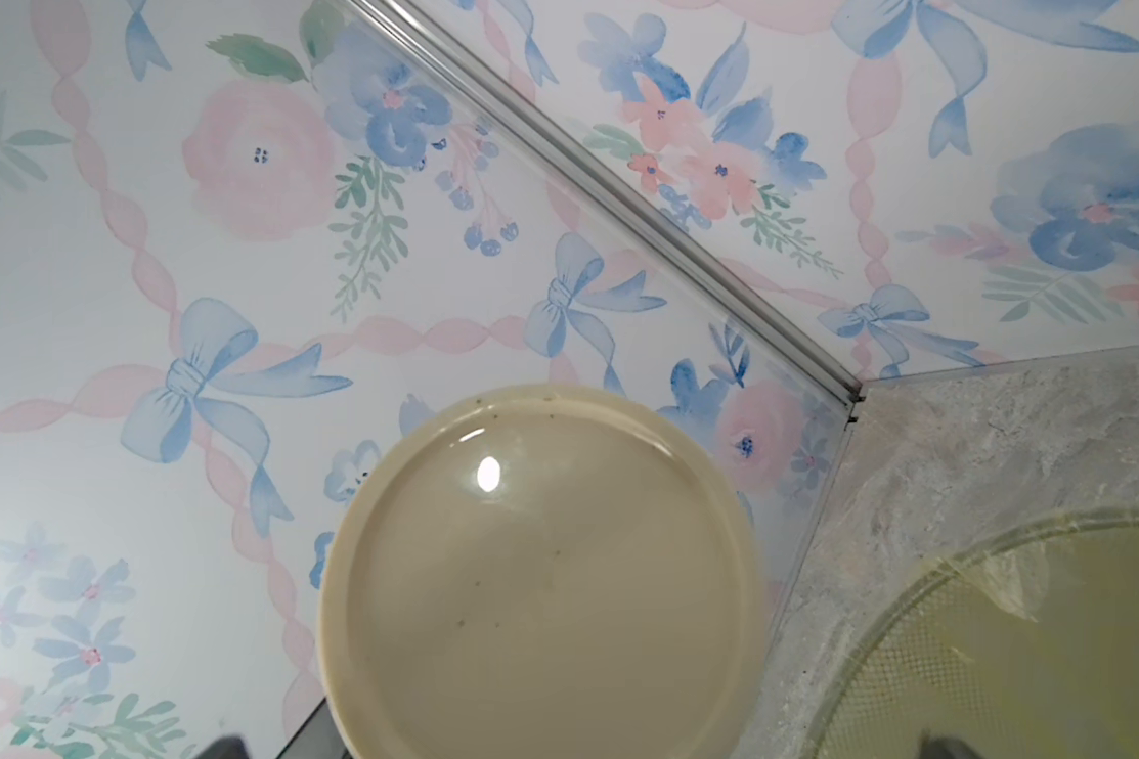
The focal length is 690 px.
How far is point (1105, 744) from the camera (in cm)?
30.9
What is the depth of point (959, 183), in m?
0.578
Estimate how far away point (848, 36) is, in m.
0.520
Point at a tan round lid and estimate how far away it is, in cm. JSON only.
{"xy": [542, 586], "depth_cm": 12.0}
